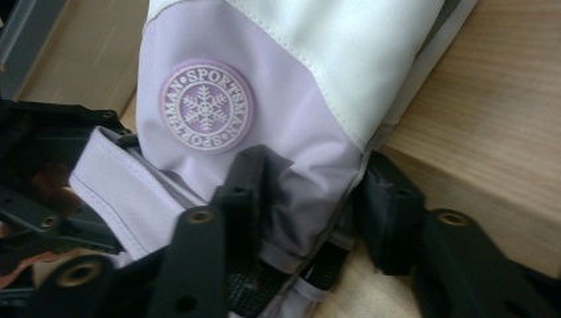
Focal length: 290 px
Is the round snowflake badge @ (205, 102)'s width under 0.015m? Format: JSON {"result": false}
